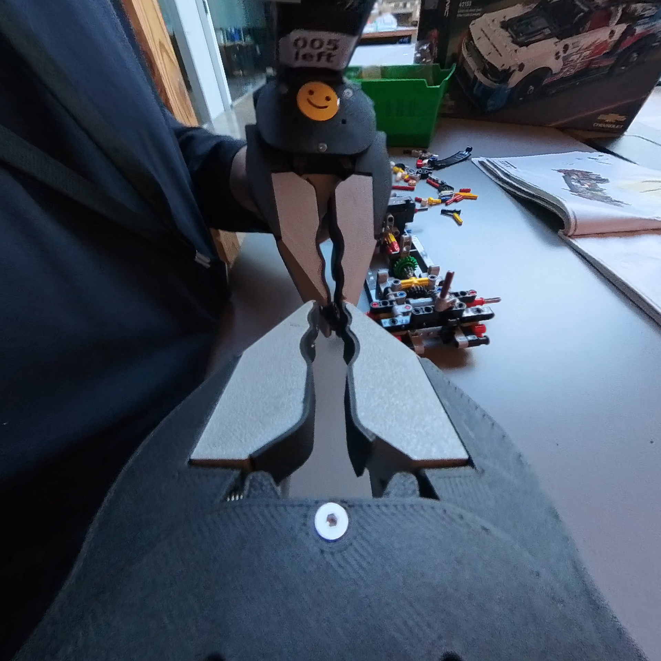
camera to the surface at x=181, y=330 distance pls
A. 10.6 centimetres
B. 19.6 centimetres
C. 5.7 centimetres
B
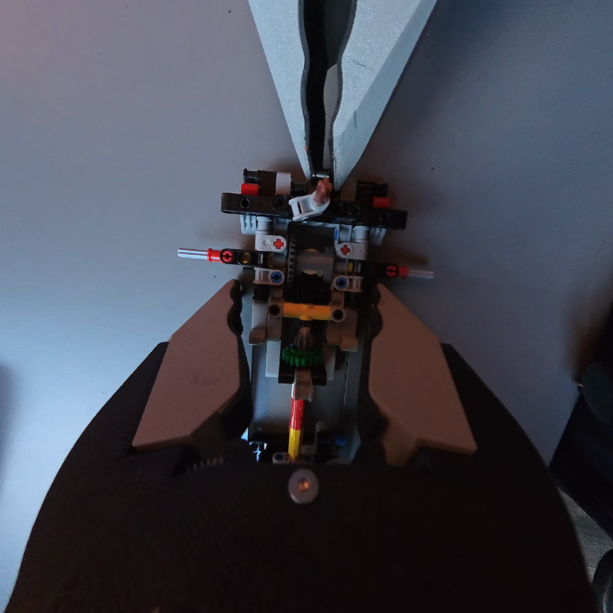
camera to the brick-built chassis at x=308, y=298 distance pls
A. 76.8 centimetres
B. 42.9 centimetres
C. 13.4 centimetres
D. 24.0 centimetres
C
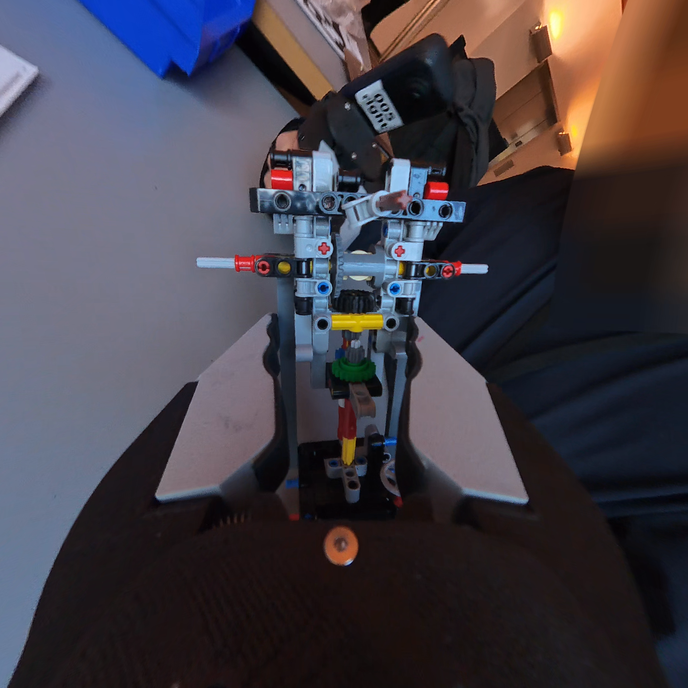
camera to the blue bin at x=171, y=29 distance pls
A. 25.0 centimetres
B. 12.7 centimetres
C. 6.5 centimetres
A
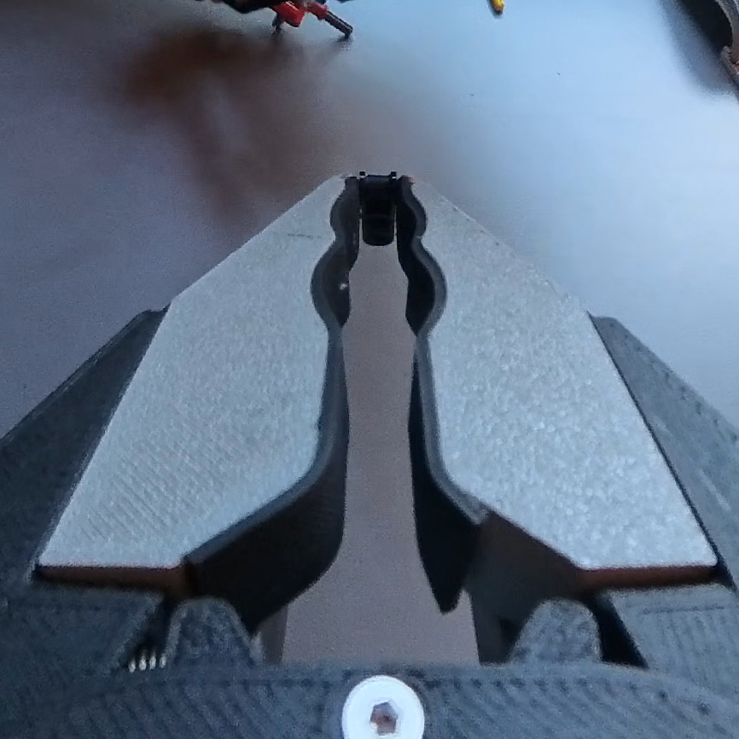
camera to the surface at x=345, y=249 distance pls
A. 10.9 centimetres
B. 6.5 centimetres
A
